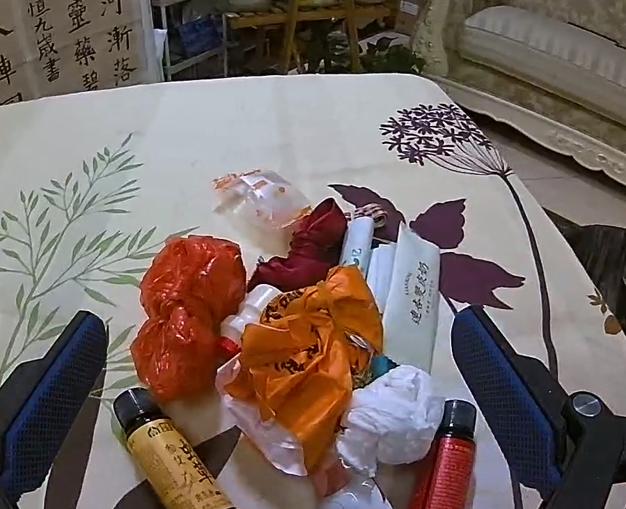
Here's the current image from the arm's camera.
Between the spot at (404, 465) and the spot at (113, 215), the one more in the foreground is the spot at (404, 465).
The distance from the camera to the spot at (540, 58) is 1.2m.
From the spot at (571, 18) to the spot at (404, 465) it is 2.1m.
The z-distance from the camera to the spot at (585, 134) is 1.3m.
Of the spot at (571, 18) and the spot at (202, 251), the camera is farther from the spot at (571, 18).
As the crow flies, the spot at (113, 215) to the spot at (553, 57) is 1.5m.
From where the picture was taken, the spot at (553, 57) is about 1.2m away.
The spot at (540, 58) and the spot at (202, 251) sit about 1.5m from each other.
